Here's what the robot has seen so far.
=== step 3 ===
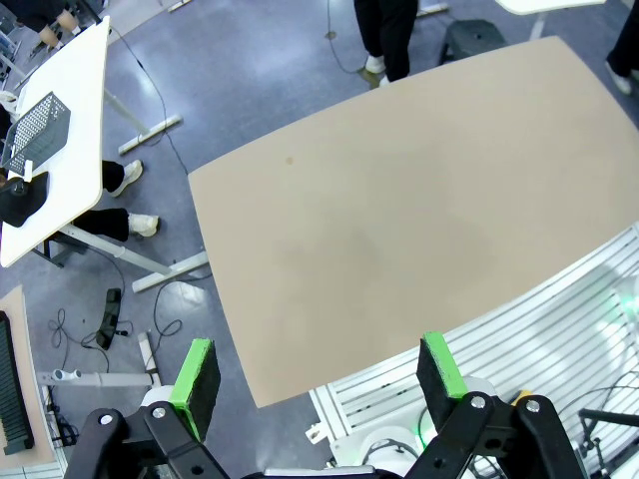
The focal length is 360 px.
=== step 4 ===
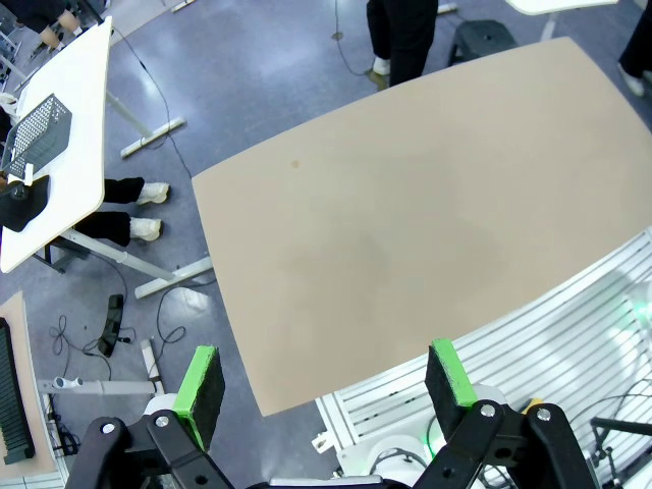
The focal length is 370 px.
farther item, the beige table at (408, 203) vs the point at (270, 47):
the point at (270, 47)
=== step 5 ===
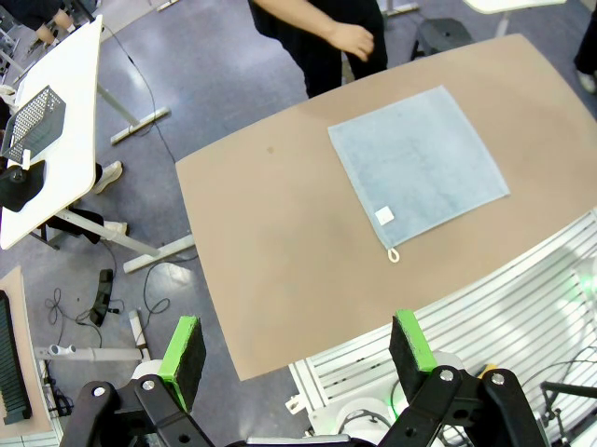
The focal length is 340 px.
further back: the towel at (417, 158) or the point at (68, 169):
the point at (68, 169)
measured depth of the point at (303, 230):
761 mm
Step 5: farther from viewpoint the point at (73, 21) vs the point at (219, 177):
the point at (73, 21)
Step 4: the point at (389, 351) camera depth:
680 mm
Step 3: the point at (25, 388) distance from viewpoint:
805 mm
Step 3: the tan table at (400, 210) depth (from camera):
754 mm
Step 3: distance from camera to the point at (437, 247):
715 mm
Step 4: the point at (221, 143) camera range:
2015 mm
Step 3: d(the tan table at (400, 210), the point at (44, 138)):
1234 mm
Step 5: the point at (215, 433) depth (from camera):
1483 mm
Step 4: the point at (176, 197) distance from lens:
1968 mm
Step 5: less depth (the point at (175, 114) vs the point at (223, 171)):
the point at (223, 171)
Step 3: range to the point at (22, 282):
2051 mm
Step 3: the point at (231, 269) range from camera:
787 mm
